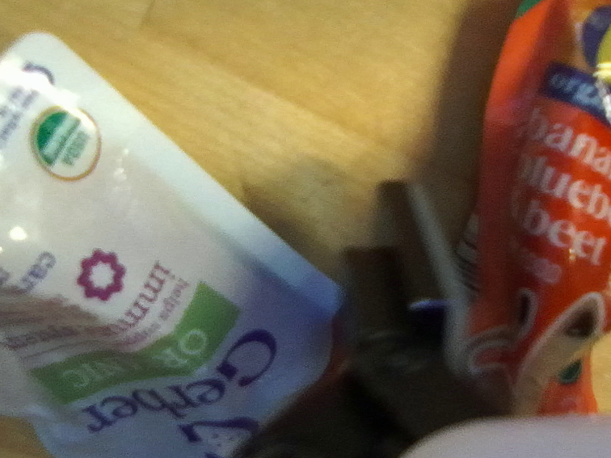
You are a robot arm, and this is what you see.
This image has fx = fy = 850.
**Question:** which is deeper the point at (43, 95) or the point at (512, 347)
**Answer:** The point at (512, 347), I'd say.

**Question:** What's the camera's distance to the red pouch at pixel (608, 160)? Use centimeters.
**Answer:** The depth is 14.4cm.

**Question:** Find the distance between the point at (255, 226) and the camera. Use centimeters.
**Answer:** I'd say 15.8cm.

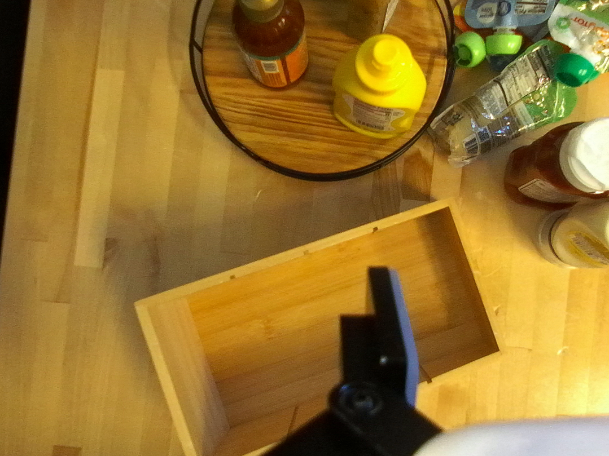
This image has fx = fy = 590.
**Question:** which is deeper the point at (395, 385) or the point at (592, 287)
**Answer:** The point at (592, 287), I'd say.

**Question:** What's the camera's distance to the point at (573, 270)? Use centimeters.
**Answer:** The depth is 55.7cm.

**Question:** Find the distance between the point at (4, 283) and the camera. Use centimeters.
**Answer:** I'd say 59.0cm.

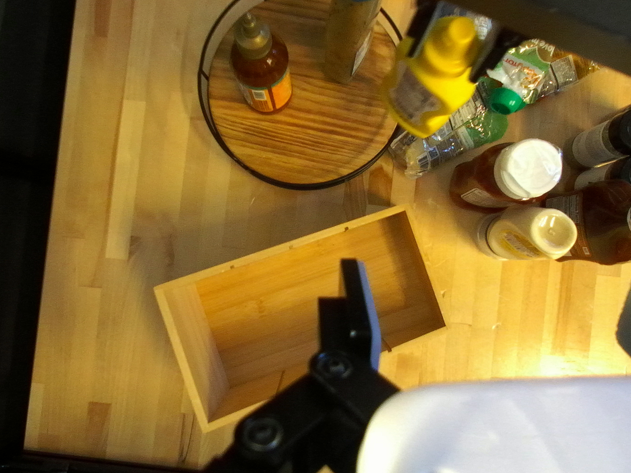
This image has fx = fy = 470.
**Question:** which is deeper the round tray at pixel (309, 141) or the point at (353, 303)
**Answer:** The round tray at pixel (309, 141), I'd say.

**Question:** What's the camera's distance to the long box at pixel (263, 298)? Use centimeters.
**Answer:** The depth is 56.0cm.

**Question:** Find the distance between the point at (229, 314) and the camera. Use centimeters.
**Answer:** I'd say 55.9cm.

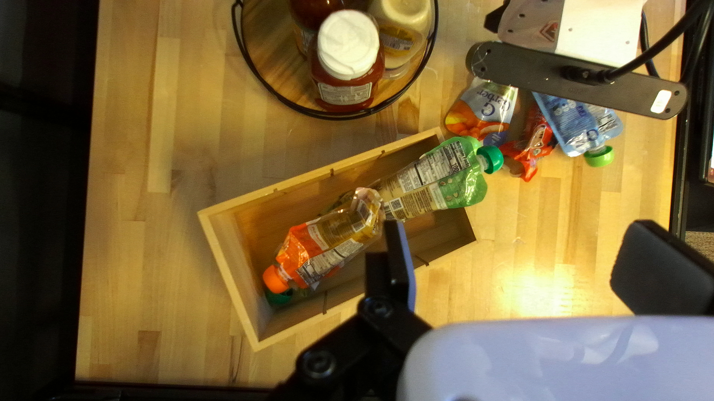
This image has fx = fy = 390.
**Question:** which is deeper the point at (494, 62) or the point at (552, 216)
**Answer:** The point at (552, 216), I'd say.

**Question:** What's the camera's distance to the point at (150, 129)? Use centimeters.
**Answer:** The depth is 49.0cm.

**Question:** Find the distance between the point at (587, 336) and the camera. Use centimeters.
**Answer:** I'd say 7.7cm.

